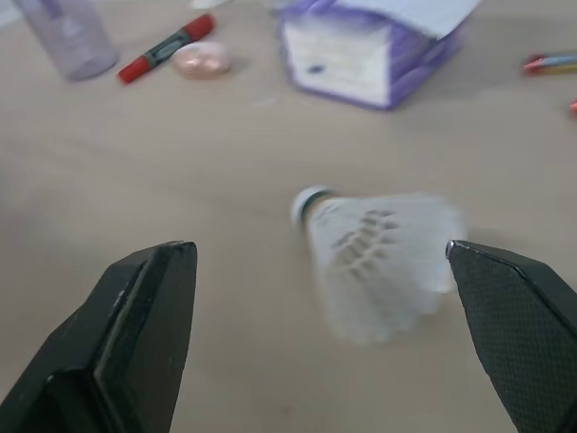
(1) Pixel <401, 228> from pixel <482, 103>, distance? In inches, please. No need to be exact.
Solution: about 5 inches
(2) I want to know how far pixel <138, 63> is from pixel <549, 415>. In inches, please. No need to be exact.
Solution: about 16 inches
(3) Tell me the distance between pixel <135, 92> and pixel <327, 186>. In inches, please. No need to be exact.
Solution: about 10 inches
